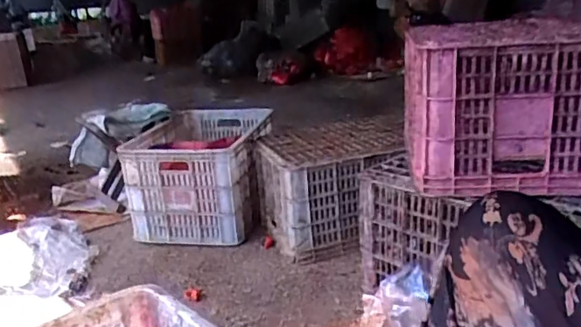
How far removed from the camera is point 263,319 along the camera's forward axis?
1171mm

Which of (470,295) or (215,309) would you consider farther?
(215,309)

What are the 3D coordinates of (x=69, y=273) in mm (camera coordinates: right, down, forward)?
(-601, 298, 1431)

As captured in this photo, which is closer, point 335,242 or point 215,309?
point 215,309

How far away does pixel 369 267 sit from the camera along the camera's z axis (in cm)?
119.0

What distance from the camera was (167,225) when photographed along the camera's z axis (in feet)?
5.14

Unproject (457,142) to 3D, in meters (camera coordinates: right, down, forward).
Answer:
(0.295, -0.036, 0.932)

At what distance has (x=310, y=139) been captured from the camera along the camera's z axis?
5.152 feet

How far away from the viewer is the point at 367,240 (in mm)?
1181

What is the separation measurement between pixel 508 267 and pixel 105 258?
1.35 metres

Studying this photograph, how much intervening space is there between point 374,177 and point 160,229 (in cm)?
74.1

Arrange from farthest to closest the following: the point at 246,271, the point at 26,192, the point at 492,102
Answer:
the point at 26,192
the point at 246,271
the point at 492,102

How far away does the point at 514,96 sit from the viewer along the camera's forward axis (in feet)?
2.96

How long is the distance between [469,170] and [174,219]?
915mm

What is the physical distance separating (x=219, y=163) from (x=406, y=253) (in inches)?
23.79

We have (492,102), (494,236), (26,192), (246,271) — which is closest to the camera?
(494,236)

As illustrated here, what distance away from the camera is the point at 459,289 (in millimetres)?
418

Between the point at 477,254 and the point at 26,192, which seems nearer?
the point at 477,254

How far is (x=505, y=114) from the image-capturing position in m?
0.91

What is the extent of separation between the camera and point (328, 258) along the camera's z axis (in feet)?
4.60

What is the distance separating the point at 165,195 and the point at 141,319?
0.80m

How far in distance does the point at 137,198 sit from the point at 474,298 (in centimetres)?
128.0

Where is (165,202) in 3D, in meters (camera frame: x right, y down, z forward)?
(-0.367, 0.115, 1.549)
